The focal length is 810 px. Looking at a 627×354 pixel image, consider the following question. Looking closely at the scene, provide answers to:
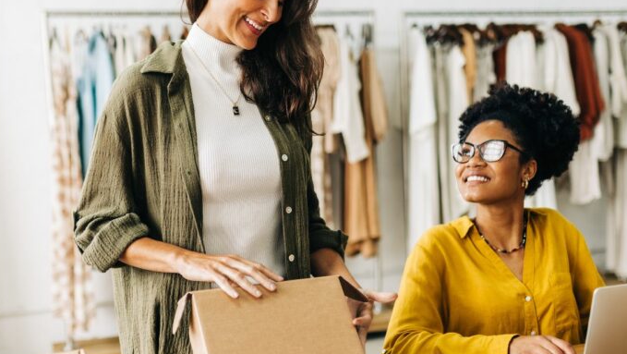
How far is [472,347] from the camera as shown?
5.51 ft

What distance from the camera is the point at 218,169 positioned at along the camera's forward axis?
166 centimetres

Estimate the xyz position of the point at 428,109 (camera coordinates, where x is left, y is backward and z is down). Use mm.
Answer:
(-612, -4359, -360)

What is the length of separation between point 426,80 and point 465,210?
0.75 meters

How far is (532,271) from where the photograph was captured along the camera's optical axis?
6.64 feet

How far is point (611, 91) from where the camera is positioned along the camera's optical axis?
4.74 metres

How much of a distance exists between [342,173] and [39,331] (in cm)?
184

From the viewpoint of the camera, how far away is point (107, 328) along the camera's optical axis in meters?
4.38

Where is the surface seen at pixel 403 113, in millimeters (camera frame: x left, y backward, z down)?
(-519, -4675, -365)

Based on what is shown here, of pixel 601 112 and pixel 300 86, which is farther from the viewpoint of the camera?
pixel 601 112

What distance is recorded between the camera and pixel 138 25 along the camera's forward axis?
14.4 ft

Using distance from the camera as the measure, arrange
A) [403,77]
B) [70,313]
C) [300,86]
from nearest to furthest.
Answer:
1. [300,86]
2. [70,313]
3. [403,77]

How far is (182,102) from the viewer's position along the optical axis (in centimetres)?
165

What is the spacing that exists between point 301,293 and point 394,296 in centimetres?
27

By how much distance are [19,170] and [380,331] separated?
2.10m

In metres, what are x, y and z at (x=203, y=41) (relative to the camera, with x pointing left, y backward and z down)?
(0.24, -1.77, -0.30)

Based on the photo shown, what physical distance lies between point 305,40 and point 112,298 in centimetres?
280

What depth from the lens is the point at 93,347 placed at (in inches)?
164

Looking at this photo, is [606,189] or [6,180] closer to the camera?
[6,180]

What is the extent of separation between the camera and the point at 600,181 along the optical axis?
5.12 meters

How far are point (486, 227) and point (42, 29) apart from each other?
9.66ft

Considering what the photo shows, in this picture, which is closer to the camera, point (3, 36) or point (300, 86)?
point (300, 86)

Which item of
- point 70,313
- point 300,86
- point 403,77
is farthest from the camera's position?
point 403,77
